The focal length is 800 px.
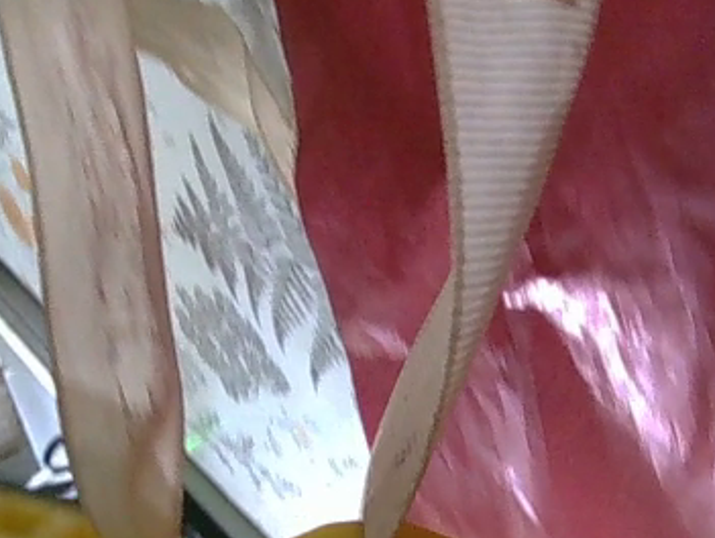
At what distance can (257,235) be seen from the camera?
0.824ft

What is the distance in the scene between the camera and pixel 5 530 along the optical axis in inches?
4.34

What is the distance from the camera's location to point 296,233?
0.764ft

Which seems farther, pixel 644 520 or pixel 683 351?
pixel 644 520

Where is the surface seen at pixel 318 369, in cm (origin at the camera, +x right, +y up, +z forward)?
(-1.3, -3.3, 26.0)

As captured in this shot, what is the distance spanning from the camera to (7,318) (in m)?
0.61

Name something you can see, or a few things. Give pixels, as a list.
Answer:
- printed ribbon (514, 72)

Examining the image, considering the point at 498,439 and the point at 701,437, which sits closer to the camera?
the point at 701,437

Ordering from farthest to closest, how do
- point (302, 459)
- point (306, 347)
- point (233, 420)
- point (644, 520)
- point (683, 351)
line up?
1. point (233, 420)
2. point (302, 459)
3. point (306, 347)
4. point (644, 520)
5. point (683, 351)

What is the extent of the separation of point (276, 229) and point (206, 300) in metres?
0.08

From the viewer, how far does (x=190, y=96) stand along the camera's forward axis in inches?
9.55

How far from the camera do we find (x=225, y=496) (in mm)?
403

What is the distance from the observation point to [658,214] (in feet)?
0.39

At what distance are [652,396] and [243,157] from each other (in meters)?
0.14

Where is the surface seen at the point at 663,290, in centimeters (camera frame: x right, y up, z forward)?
(4.8, -0.3, 12.5)

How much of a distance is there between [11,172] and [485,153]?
40.6 cm

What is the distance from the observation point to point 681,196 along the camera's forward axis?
0.12m
